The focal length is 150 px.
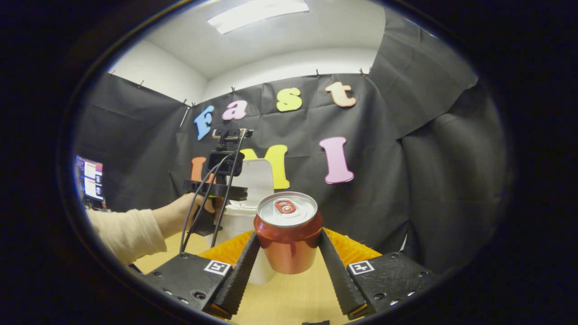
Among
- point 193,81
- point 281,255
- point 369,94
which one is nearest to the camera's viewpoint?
point 281,255

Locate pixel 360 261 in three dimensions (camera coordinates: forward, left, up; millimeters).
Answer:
(69, -47, -72)

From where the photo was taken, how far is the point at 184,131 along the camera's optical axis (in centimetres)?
107.2

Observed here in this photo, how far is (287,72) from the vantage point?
1260 mm

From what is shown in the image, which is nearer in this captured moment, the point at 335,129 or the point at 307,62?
the point at 335,129

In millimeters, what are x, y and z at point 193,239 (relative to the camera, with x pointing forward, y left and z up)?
(606, 586, -494)

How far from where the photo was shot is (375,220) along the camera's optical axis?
2.175ft

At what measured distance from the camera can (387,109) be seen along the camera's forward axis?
0.719 metres

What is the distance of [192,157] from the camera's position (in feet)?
3.253

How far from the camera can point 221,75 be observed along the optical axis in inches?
61.61

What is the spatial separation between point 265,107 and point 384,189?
1.026 meters

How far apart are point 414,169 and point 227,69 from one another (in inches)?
104.63

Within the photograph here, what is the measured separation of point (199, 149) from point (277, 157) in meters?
0.700

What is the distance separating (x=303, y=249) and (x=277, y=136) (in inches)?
34.09

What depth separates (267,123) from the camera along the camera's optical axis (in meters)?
0.954

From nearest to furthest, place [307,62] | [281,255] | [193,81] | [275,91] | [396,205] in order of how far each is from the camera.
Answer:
[281,255] < [396,205] < [275,91] < [307,62] < [193,81]

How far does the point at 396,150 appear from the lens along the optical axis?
678 mm

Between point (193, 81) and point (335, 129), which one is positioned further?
point (193, 81)

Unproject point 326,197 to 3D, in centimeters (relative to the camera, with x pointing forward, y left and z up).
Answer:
(75.6, -19.4, -18.6)

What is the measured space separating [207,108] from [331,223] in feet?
4.957

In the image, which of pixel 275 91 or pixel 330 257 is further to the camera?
pixel 275 91

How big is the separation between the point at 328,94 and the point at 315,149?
1.615 feet

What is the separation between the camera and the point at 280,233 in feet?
0.343
